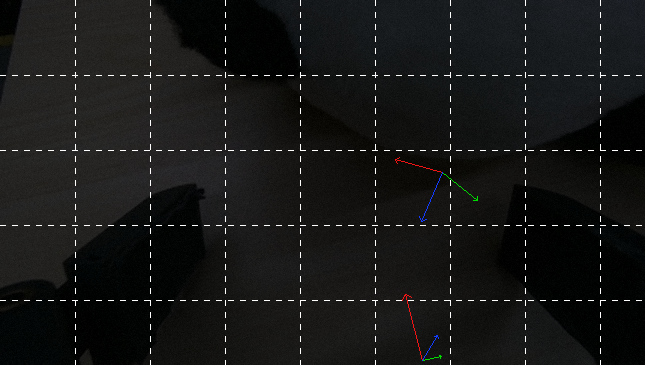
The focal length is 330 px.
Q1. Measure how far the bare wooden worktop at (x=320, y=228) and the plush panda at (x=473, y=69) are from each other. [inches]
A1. 2.6

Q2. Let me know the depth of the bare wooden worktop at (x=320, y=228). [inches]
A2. 4.1

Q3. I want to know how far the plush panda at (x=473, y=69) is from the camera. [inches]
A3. 2.1

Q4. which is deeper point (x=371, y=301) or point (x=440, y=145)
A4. point (x=371, y=301)

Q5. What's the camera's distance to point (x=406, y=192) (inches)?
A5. 4.3

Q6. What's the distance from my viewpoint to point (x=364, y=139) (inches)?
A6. 4.7

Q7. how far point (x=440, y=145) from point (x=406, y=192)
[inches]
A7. 1.5

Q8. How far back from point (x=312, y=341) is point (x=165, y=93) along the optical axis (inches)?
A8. 1.5

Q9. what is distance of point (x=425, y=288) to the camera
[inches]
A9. 3.8

